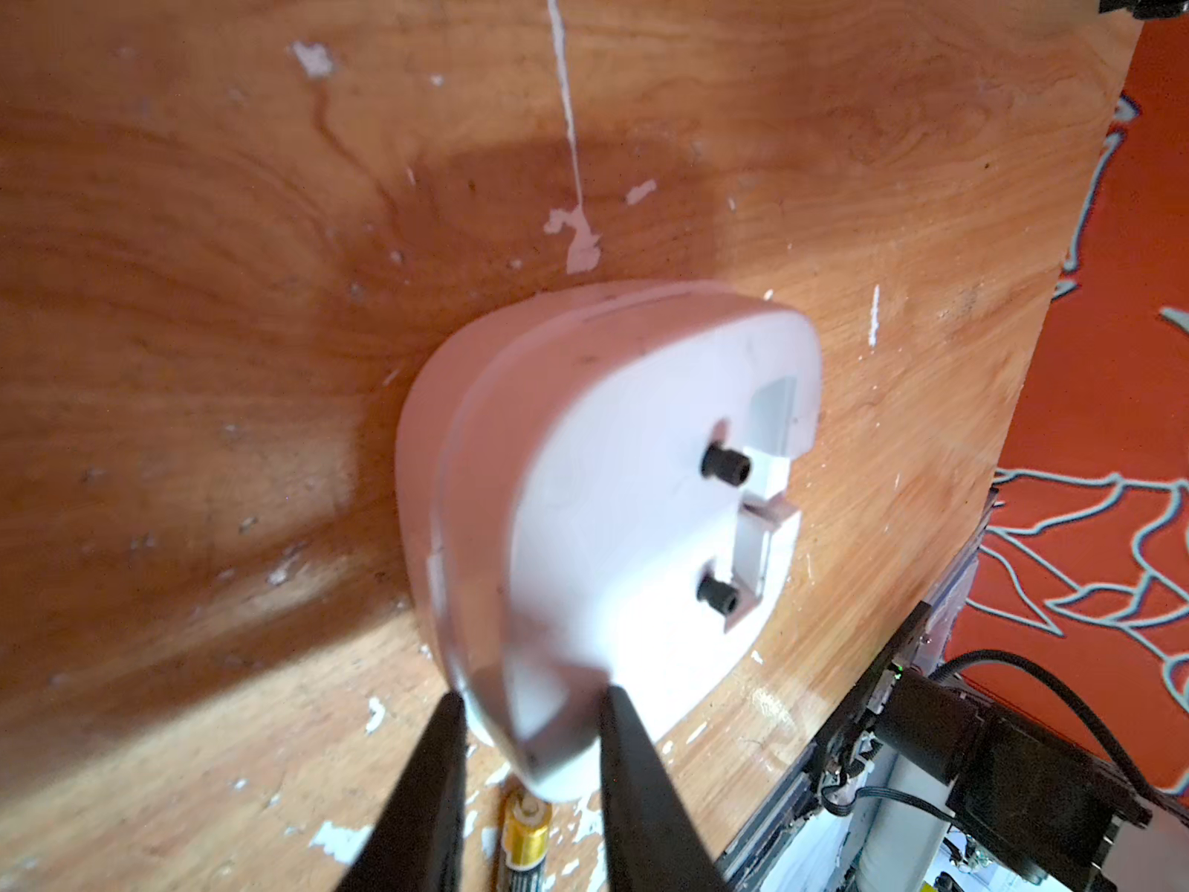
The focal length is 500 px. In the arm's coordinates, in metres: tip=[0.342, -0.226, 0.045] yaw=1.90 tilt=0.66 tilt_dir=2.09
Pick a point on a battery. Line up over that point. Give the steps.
Battery: pixel (516, 834)
Spot straight below the gripper: (532, 715)
Gap right in the picture ≈ 0.012 m (as if seen from straight overhead; perspective puts the point's pixel left of the landing spot)
Gap up in the picture ≈ -0.074 m
Picture right, in the arm's axes = (cos(yaw), sin(yaw)) = (cos(1.90), sin(1.90)) = (-0.323, 0.946)
Picture up, in the arm's axes = (-sin(yaw), cos(yaw)) = (-0.946, -0.323)
Move = gap right × picture right + gap up × picture up = 0.012 × (-0.323, 0.946) + (-0.074) × (-0.946, -0.323) = (0.066, 0.035) m
Target = tip + move = (0.342, -0.226) + (0.066, 0.035) = (0.408, -0.191) m
Length of the move = √(0.066² + 0.035²) = 0.075 m
Already lined up (within 0.02 m)? 0.075 ≥ 0.02, so no
